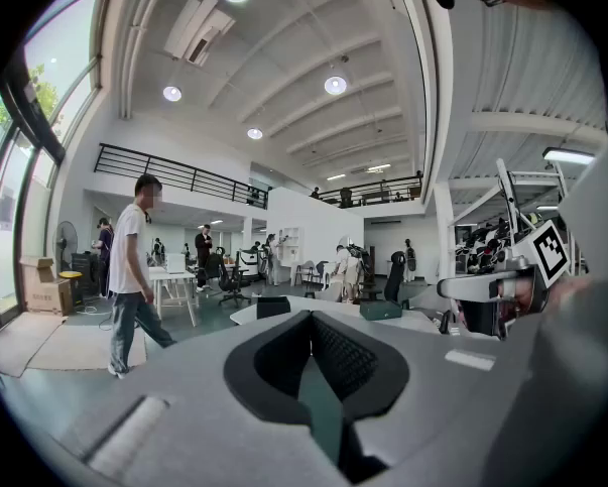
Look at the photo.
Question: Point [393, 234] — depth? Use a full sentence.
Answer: The depth of point [393, 234] is 209.3 inches.

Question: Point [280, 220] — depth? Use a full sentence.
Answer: The depth of point [280, 220] is 222.6 inches.

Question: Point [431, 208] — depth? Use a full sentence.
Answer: The depth of point [431, 208] is 140.0 inches.

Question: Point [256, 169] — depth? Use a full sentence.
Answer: The depth of point [256, 169] is 296.2 inches.

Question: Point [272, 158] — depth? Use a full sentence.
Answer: The depth of point [272, 158] is 258.9 inches.

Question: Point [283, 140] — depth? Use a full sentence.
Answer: The depth of point [283, 140] is 253.1 inches.

